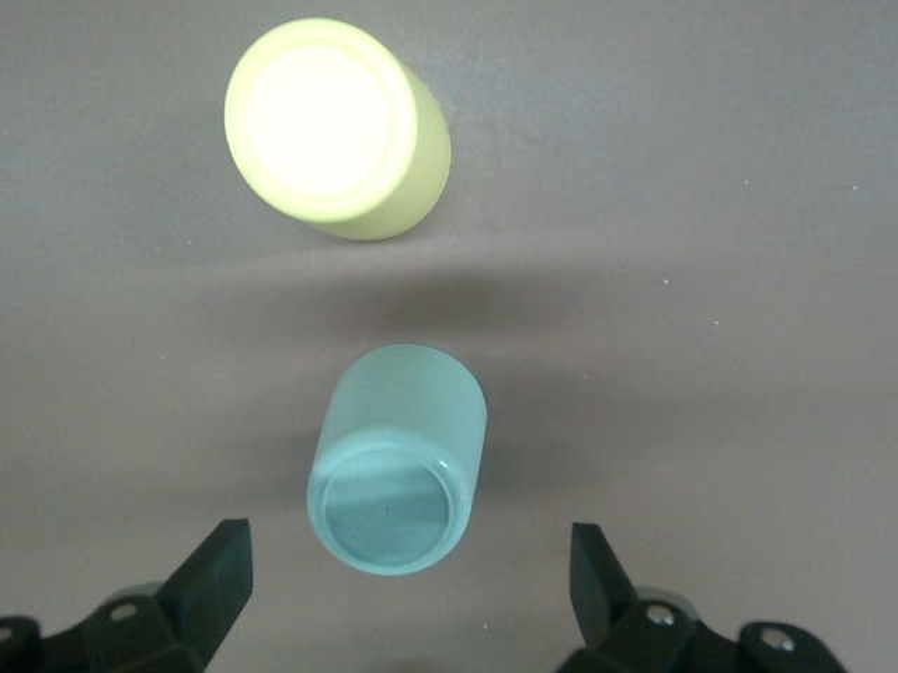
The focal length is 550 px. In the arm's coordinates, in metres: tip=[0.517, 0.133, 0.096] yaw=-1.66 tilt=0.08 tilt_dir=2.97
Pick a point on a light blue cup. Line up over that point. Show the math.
Light blue cup: at (400, 445)
Spot straight below the gripper: (420, 505)
Offset right in the picture ≈ -0.005 m
Offset up in the picture ≈ 0.023 m
Picture right, in the arm's axes = (cos(yaw), sin(yaw)) = (cos(-1.66), sin(-1.66)) = (-0.089, -0.996)
Picture up, in the arm's axes = (-sin(yaw), cos(yaw)) = (0.996, -0.089)
Move = offset right × picture right + offset up × picture up = -0.005 × (-0.089, -0.996) + 0.023 × (0.996, -0.089) = (0.023, 0.003) m
Goal = tip + move = (0.517, 0.133) + (0.023, 0.003) = (0.540, 0.136) m
Length of the move = √(0.023² + 0.003²) = 0.023 m
Lined up before moving (within 0.02 m)? 0.023 ≥ 0.02, so no
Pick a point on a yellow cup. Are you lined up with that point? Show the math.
Yellow cup: at (338, 136)
Spot straight below the gripper: (420, 505)
Offset right in the picture ≈ -0.020 m
Offset up in the picture ≈ 0.118 m
Picture right, in the arm's axes = (cos(yaw), sin(yaw)) = (cos(-1.66), sin(-1.66)) = (-0.089, -0.996)
Picture up, in the arm's axes = (-sin(yaw), cos(yaw)) = (0.996, -0.089)
Move = offset right × picture right + offset up × picture up = -0.020 × (-0.089, -0.996) + 0.118 × (0.996, -0.089) = (0.119, 0.009) m
Goal = tip + move = (0.517, 0.133) + (0.119, 0.009) = (0.636, 0.142) m
Length of the move = √(0.119² + 0.009²) = 0.119 m
Lined up (within 0.02 m)? 0.119 ≥ 0.02, so no
